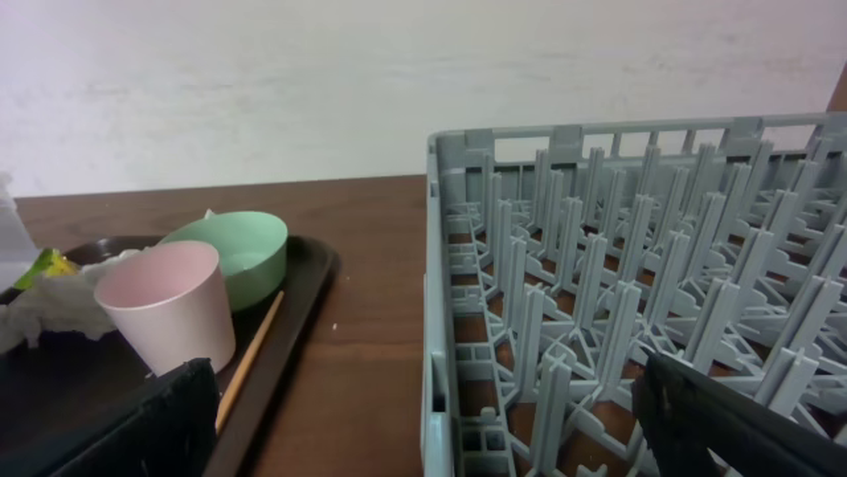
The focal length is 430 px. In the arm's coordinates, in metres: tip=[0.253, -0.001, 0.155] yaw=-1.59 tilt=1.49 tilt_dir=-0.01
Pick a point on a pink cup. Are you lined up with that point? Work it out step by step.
Pink cup: pixel (166, 317)
Going straight down, the gripper lands: below the image
Gap right in the image ≈ -0.161 m
Gap up in the image ≈ 0.134 m
Image right, in the arm's axes = (cos(yaw), sin(yaw)) = (cos(-1.59), sin(-1.59)) = (-0.019, -1.000)
Image up, in the arm's axes = (-sin(yaw), cos(yaw)) = (1.000, -0.019)
Move = gap right × image right + gap up × image up = -0.161 × (-0.019, -1.000) + 0.134 × (1.000, -0.019) = (0.137, 0.158) m
Target = tip + move = (0.253, -0.001) + (0.137, 0.158) = (0.390, 0.157) m
Distance to move = √(0.137² + 0.158²) = 0.209 m
Lined up (within 0.02 m)? 0.209 ≥ 0.02, so no
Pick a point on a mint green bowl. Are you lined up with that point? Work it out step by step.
Mint green bowl: pixel (248, 233)
Going straight down, the gripper lands: below the image
Gap right in the image ≈ -0.186 m
Gap up in the image ≈ 0.312 m
Image right, in the arm's axes = (cos(yaw), sin(yaw)) = (cos(-1.59), sin(-1.59)) = (-0.019, -1.000)
Image up, in the arm's axes = (-sin(yaw), cos(yaw)) = (1.000, -0.019)
Move = gap right × image right + gap up × image up = -0.186 × (-0.019, -1.000) + 0.312 × (1.000, -0.019) = (0.316, 0.180) m
Target = tip + move = (0.253, -0.001) + (0.316, 0.180) = (0.569, 0.179) m
Distance to move = √(0.316² + 0.180²) = 0.364 m
Lined up (within 0.02 m)? 0.364 ≥ 0.02, so no
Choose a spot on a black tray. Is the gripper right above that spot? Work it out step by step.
Black tray: pixel (66, 379)
Going straight down, the gripper lands: below the image
Gap right in the image ≈ -0.277 m
Gap up in the image ≈ 0.157 m
Image right, in the arm's axes = (cos(yaw), sin(yaw)) = (cos(-1.59), sin(-1.59)) = (-0.019, -1.000)
Image up, in the arm's axes = (-sin(yaw), cos(yaw)) = (1.000, -0.019)
Move = gap right × image right + gap up × image up = -0.277 × (-0.019, -1.000) + 0.157 × (1.000, -0.019) = (0.162, 0.274) m
Target = tip + move = (0.253, -0.001) + (0.162, 0.274) = (0.415, 0.273) m
Distance to move = √(0.162² + 0.274²) = 0.318 m
Lined up (within 0.02 m)? 0.318 ≥ 0.02, so no
